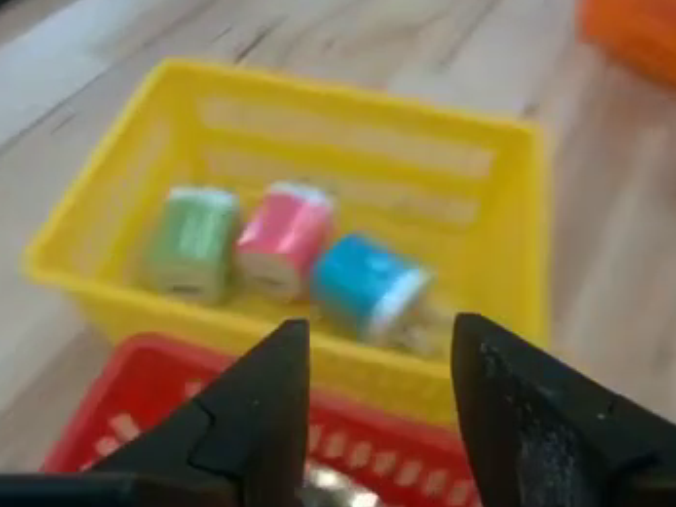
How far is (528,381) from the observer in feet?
0.26

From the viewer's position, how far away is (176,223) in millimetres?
228

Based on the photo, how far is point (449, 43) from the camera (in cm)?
36.8

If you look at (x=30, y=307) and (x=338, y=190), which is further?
(x=338, y=190)

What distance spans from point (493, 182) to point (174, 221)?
4.87 inches

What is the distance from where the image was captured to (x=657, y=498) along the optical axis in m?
0.05

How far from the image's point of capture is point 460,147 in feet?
0.80

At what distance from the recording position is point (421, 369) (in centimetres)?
16.8

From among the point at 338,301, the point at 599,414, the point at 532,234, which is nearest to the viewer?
the point at 599,414

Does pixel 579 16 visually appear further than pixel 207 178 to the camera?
Yes

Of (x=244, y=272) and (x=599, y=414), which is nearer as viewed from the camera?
(x=599, y=414)

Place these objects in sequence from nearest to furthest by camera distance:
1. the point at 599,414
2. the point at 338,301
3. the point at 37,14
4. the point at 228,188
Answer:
the point at 599,414 → the point at 338,301 → the point at 228,188 → the point at 37,14

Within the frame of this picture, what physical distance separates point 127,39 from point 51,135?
84mm

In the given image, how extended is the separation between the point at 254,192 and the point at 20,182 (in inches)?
4.17

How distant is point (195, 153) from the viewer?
0.878 ft

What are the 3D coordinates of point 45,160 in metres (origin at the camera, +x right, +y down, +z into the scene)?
(-0.135, -0.043, 0.288)

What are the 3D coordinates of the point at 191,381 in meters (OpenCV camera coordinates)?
(-0.039, 0.034, 0.170)

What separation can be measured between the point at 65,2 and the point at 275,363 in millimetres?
364

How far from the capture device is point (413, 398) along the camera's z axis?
7.04 inches

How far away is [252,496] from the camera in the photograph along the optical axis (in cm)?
6.1

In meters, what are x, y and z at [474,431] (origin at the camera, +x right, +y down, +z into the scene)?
(0.020, 0.026, 0.094)

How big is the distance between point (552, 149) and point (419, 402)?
18.5 centimetres

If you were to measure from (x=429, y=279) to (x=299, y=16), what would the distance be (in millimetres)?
218
